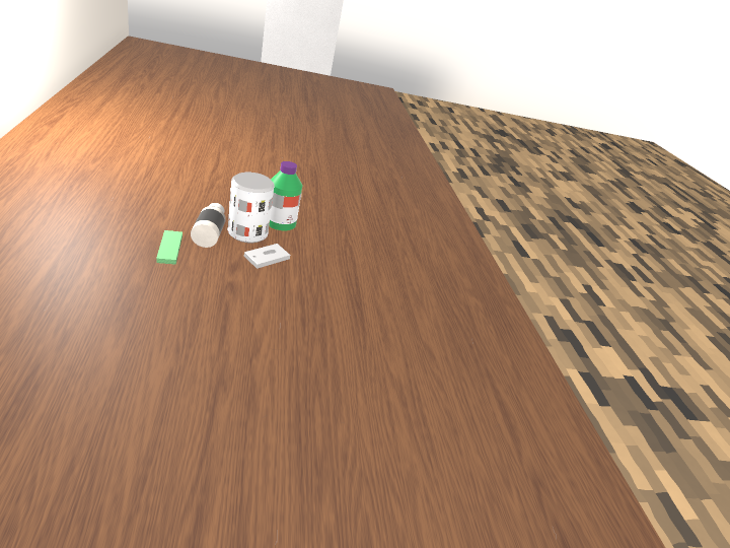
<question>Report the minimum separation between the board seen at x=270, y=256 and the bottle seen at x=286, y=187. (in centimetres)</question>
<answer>6.2 cm</answer>
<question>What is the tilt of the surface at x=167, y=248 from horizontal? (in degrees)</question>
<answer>0 degrees</answer>
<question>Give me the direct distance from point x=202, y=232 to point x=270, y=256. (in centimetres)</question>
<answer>12.1 cm</answer>
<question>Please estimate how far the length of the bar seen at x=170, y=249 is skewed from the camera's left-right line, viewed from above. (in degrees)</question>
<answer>80 degrees</answer>
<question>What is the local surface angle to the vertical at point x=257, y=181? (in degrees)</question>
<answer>90 degrees</answer>
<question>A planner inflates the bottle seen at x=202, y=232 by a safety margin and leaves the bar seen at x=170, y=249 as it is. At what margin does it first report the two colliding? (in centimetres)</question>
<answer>1.8 cm</answer>
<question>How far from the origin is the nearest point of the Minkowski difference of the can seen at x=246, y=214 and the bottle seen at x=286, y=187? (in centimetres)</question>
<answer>1.5 cm</answer>
